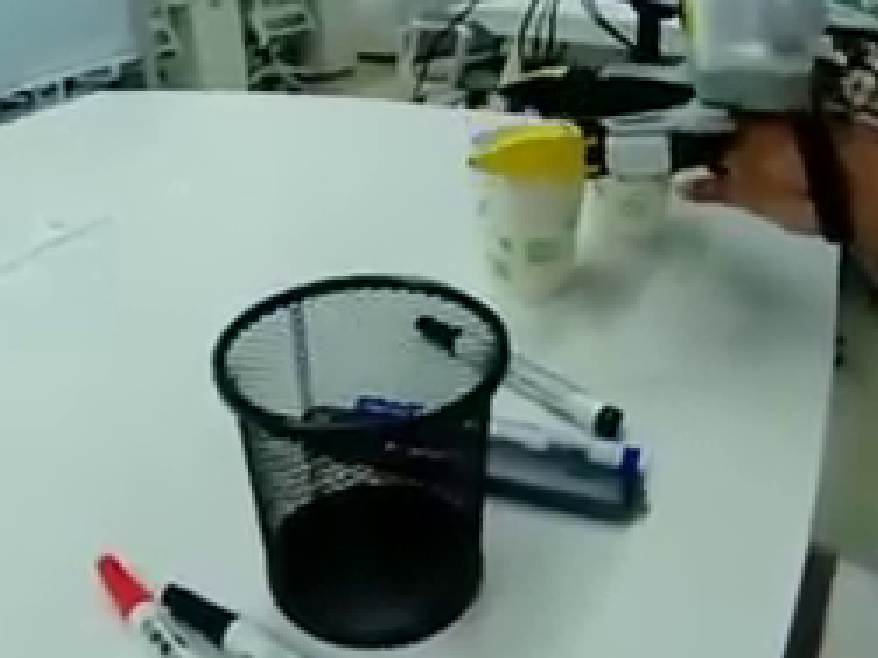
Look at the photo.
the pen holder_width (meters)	0.07
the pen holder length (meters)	0.13
